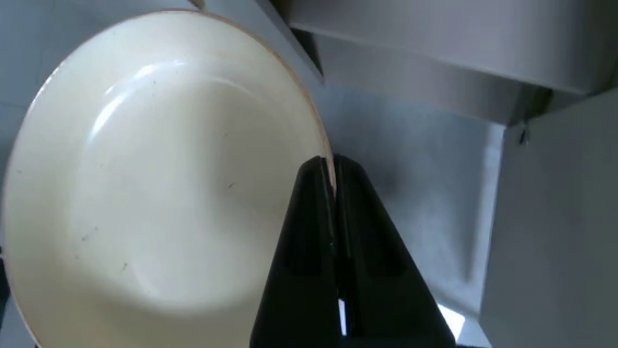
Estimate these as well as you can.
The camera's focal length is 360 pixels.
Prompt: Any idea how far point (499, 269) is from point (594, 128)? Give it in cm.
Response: 35.9 centimeters

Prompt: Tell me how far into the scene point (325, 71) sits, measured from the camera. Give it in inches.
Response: 33.6 inches

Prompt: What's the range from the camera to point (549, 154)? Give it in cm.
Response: 50.9 centimeters

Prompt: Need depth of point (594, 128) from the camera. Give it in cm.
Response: 40.4 centimeters

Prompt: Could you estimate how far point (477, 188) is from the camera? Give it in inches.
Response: 33.2 inches

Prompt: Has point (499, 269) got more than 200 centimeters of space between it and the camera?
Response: no

